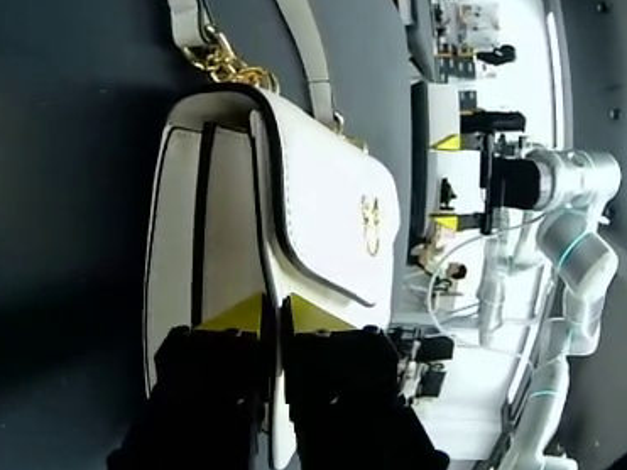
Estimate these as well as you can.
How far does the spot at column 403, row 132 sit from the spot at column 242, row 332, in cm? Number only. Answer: 70.8
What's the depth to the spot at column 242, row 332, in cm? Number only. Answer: 8.8
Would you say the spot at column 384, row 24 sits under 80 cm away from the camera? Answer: Yes
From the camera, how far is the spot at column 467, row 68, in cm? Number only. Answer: 412.9
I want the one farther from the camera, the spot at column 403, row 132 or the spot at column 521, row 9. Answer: spot at column 521, row 9
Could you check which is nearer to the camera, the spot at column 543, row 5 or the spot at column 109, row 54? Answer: spot at column 109, row 54
